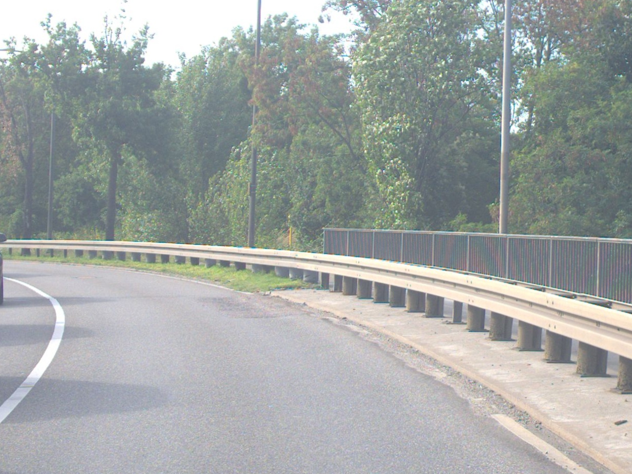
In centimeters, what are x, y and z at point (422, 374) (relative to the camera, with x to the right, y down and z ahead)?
(94, 121, 1557)

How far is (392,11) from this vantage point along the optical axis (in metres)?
44.1

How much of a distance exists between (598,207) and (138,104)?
28914 mm

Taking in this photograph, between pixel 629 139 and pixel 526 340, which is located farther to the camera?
pixel 629 139

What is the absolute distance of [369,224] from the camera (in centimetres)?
4810

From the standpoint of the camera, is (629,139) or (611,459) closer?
(611,459)

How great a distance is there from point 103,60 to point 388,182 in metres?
17.0

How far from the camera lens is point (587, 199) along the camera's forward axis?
30.0 m

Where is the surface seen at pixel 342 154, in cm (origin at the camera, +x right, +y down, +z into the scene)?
(69, -214, 4606)

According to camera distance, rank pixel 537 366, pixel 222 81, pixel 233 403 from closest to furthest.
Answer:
pixel 233 403, pixel 537 366, pixel 222 81

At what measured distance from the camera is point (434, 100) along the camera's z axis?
3903cm

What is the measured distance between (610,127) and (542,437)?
2015 centimetres

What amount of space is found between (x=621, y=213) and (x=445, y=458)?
20.0 meters

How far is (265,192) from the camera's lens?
219ft

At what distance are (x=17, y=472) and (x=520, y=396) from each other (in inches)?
177

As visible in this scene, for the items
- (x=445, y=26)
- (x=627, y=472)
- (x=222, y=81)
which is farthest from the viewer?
(x=222, y=81)

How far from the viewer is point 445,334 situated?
19.2 meters

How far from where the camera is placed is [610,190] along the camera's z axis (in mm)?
30891

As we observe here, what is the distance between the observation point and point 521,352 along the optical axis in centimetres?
1671

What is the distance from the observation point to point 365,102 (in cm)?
4389

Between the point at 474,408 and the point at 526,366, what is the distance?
8.45ft

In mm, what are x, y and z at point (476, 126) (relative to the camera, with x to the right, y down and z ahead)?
(4367, -2987, 48007)
